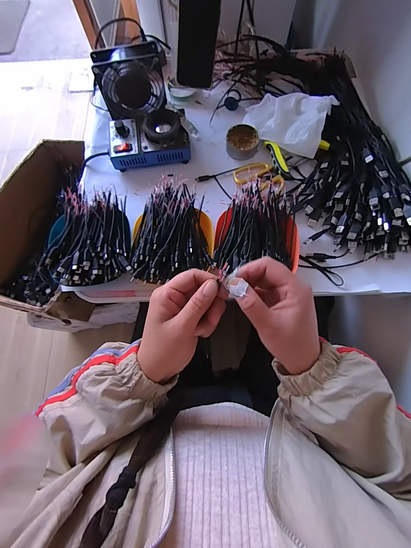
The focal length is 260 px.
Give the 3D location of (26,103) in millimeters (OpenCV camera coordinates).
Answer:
(-861, -820, 1252)

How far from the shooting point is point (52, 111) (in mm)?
1264

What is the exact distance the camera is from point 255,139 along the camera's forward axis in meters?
0.507

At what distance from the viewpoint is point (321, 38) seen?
767 millimetres

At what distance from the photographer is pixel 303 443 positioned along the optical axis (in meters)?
0.262

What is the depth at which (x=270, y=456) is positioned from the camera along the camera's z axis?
23.9cm

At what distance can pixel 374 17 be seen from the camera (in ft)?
1.779

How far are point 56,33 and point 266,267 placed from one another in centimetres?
189.3

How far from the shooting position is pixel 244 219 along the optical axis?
42.3 cm

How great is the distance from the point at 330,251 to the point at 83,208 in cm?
42.8

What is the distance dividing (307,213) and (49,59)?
1.582 meters

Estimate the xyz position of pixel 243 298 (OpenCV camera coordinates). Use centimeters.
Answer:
(3.6, 2.3, 24.6)

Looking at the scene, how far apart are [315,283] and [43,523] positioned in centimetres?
42.4

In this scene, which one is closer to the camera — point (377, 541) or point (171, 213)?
point (377, 541)

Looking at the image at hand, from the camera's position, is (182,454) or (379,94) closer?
(182,454)

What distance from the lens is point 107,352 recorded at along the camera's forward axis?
292 mm

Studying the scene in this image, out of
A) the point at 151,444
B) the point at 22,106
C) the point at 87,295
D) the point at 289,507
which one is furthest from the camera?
the point at 22,106

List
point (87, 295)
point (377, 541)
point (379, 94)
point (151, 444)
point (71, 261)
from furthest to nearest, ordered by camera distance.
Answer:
point (379, 94) → point (87, 295) → point (71, 261) → point (151, 444) → point (377, 541)

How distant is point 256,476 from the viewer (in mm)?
229

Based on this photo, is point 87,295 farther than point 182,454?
Yes

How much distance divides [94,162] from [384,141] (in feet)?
1.813

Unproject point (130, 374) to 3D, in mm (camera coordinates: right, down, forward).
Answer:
(-77, 103, 266)

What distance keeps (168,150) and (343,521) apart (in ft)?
1.753
